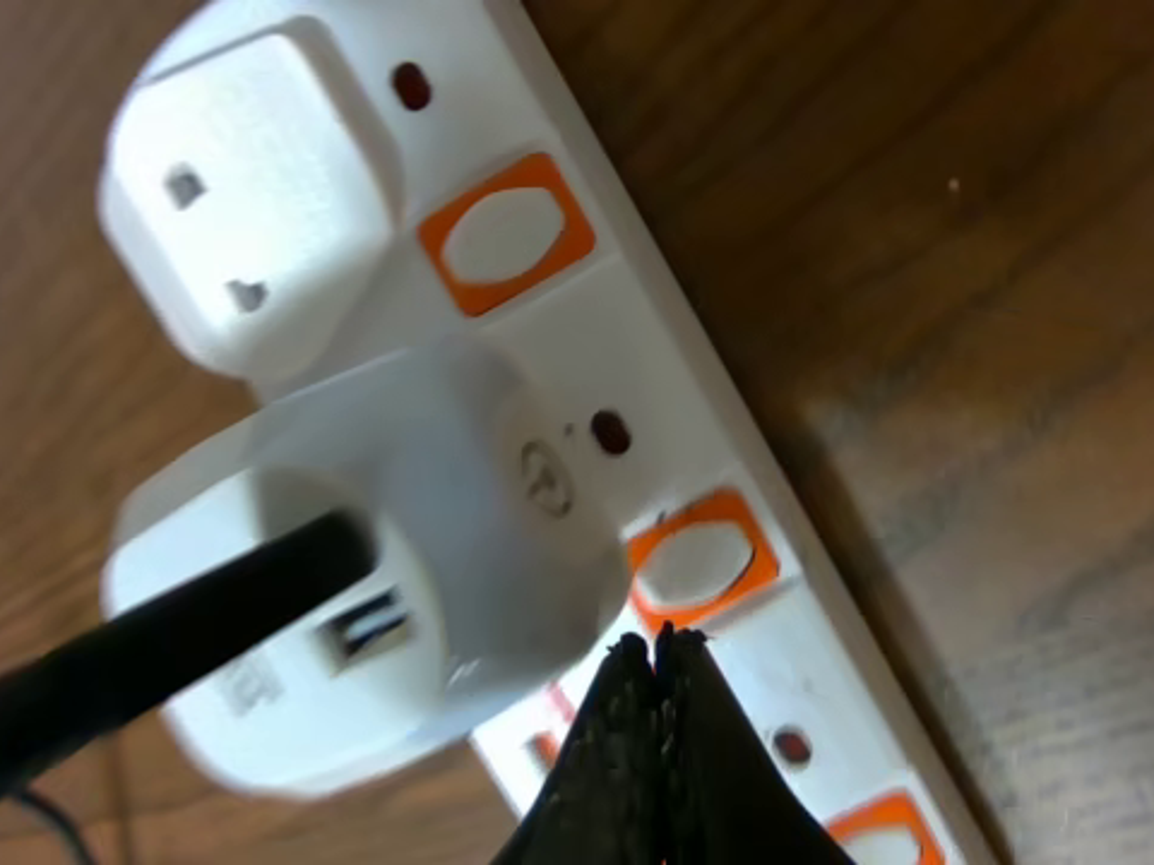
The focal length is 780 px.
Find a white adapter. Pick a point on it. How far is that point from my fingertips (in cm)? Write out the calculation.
Where the fingertips would meet: pixel (628, 715), depth ≈ 9.5 cm
White adapter: pixel (414, 445), depth ≈ 8.6 cm
Forward = object depth - fingertip depth = 8.6 - 9.5 = -0.9 cm
Right of the fingertips ≈ -2.3 cm
Down from the fingertips ≈ -3.3 cm
Straight-line distance = √(forward² + right² + down²) = √((-0.9)² + (-2.3)² + (-3.3)²) = 4.1 cm
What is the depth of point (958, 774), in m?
0.136
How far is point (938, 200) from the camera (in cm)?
11.2
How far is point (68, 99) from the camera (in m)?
0.157
